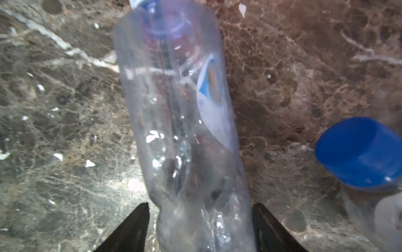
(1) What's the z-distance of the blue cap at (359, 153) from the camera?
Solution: Roughly 0.063 metres.
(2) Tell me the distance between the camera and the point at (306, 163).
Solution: It's 0.107 metres away.
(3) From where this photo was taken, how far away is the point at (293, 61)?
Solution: 0.101 metres.
